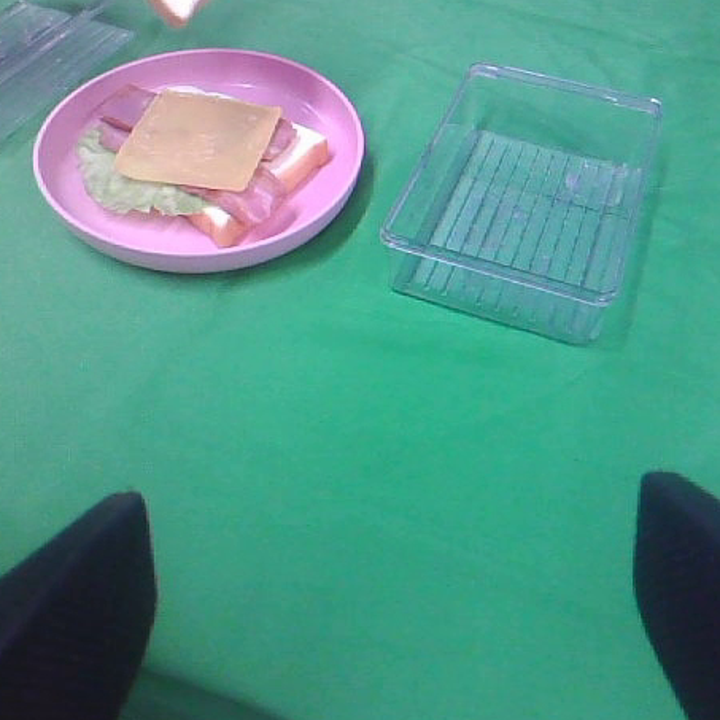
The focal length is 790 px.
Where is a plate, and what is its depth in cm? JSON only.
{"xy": [151, 240], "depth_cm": 47.9}
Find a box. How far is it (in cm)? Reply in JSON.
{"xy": [512, 223], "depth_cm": 51.3}
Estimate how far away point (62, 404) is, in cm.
41.3
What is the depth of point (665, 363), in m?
0.445
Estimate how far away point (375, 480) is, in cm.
39.1
